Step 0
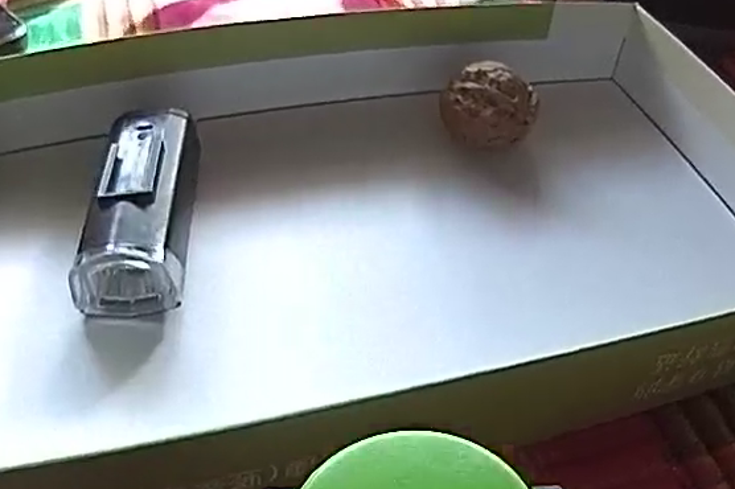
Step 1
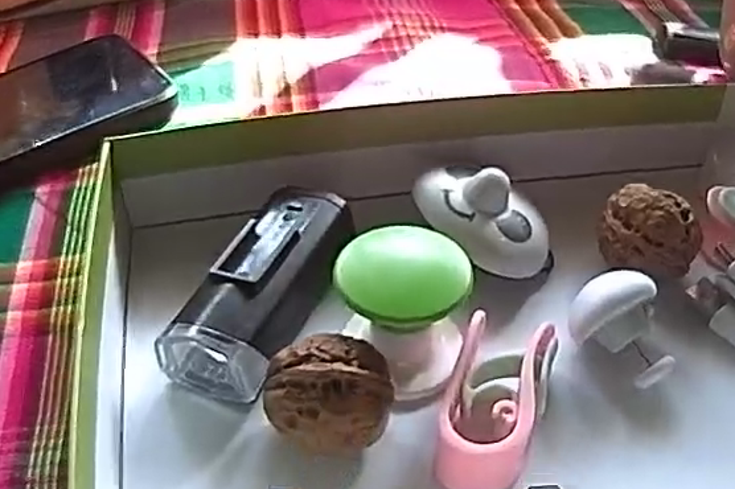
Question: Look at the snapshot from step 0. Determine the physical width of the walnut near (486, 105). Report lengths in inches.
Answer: Best guess: 1.2 inches.

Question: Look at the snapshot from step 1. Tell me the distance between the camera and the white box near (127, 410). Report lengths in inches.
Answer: Around 7.8 inches.

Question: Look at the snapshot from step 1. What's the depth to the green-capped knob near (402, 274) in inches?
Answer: Roughly 7.6 inches.

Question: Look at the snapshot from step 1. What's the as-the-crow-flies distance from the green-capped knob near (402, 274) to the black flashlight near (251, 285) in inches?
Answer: The distance is about 1.5 inches.

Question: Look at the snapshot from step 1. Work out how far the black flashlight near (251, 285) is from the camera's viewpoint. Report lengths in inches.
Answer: It's 7.9 inches away.

